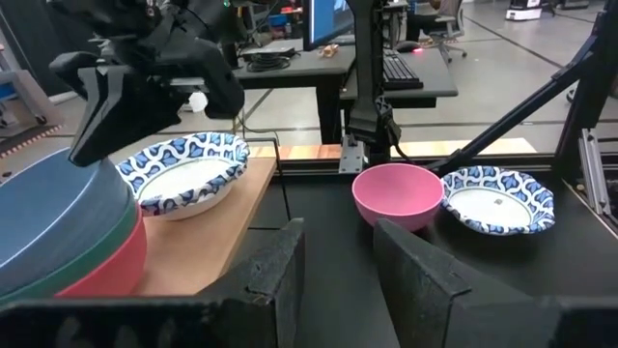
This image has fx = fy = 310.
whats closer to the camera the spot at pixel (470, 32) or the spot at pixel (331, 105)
The spot at pixel (331, 105), it seems.
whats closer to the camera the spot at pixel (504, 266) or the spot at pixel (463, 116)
The spot at pixel (504, 266), it seems.
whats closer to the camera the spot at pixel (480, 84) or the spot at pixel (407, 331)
The spot at pixel (407, 331), it seems.
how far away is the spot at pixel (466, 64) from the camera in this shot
The depth is 13.3 ft.
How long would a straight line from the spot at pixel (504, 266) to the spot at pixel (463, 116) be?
It comes to 8.8 ft.
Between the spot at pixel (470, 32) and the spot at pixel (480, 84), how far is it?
About 8.3 ft.
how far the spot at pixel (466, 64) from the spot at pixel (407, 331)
15.4 ft or so.
